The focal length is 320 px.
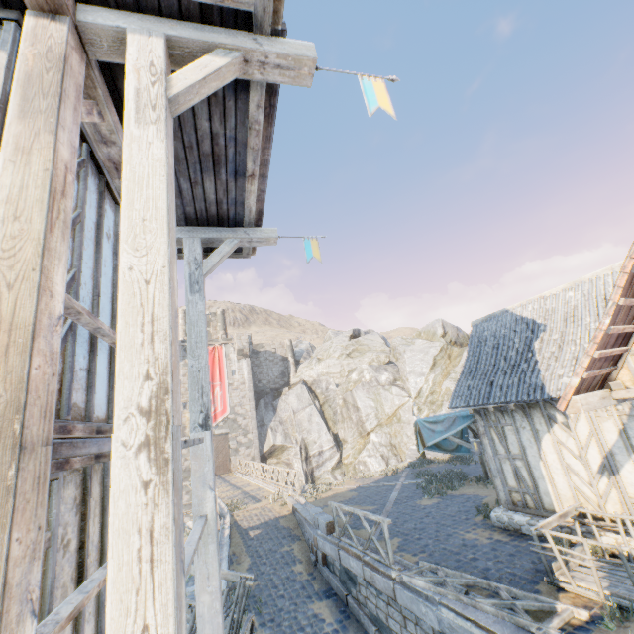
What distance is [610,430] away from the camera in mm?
7152

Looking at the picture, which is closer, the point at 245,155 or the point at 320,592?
the point at 245,155

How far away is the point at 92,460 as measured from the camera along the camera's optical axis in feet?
7.36

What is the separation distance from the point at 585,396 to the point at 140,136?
634 centimetres

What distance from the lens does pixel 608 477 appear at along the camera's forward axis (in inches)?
283

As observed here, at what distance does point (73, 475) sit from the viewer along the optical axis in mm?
2539

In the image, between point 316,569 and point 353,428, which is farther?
point 353,428

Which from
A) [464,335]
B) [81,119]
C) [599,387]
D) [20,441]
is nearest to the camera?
[20,441]

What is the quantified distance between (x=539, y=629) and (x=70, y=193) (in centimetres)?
793

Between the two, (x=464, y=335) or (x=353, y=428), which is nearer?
(x=353, y=428)

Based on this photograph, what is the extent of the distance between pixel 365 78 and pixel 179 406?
326 centimetres

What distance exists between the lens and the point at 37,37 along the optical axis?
2092mm

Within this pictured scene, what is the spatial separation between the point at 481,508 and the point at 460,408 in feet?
11.2

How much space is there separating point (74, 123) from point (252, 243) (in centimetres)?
316

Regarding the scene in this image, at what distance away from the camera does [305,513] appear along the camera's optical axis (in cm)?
1338

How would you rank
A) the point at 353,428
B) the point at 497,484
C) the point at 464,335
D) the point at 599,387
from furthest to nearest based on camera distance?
the point at 464,335 > the point at 353,428 > the point at 497,484 > the point at 599,387

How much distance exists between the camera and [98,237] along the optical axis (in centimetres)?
340

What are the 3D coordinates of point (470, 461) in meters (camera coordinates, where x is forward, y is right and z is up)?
(18.50, 8.93, -8.41)

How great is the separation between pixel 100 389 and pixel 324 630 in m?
9.49

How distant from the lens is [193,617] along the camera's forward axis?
14.2 feet

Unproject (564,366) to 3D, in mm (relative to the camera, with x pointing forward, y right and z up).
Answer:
(8172, 6372, -1264)

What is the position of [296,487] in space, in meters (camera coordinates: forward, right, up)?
(17.38, -1.11, -9.37)

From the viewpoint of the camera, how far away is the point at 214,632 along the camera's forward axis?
3383 mm
